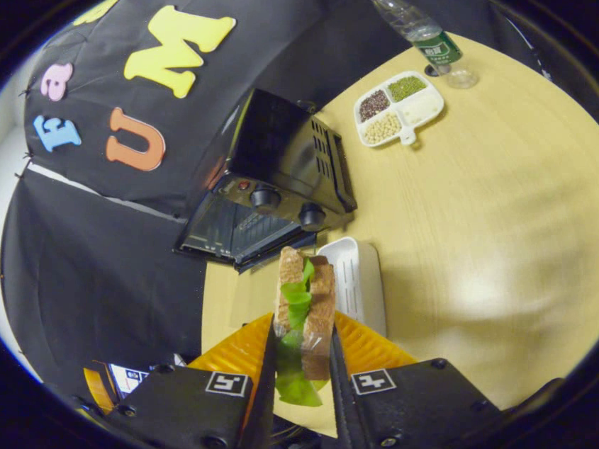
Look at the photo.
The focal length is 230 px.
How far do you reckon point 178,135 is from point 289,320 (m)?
I get 0.843 m.
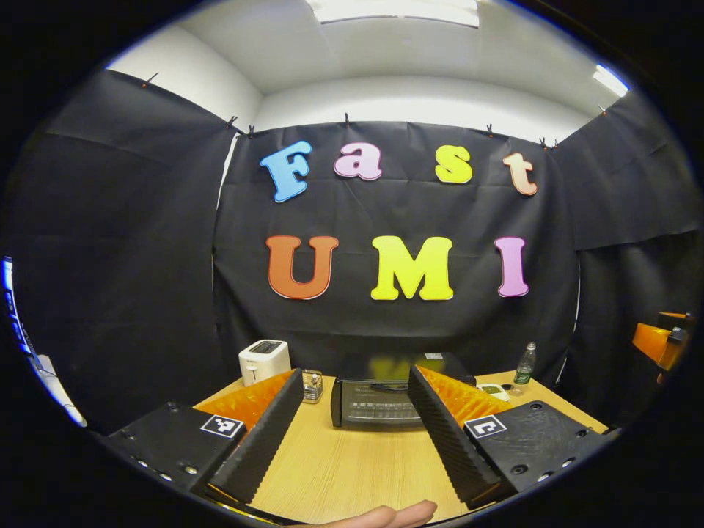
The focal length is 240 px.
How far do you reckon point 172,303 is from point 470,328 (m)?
I get 1.135 m.
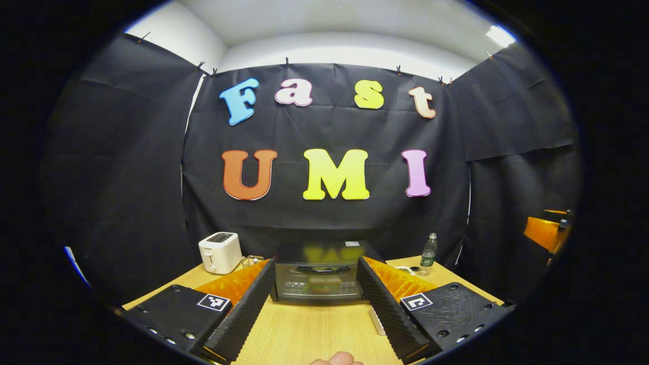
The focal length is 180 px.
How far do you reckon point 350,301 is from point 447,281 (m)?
I get 0.387 m.
